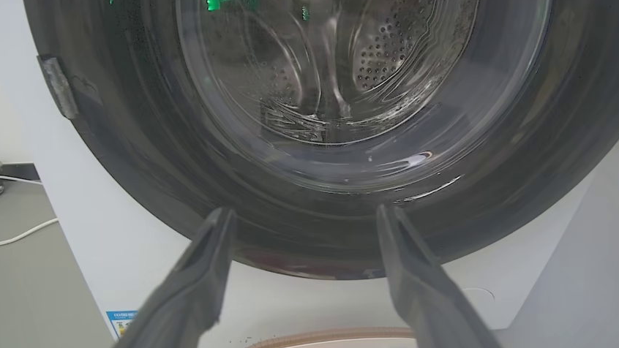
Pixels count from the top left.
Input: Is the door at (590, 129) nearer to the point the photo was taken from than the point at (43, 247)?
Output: Yes
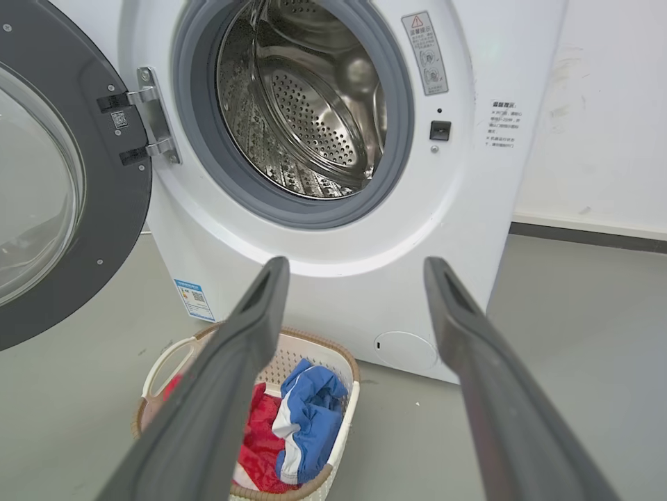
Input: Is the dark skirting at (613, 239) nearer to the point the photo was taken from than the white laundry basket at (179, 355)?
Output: No
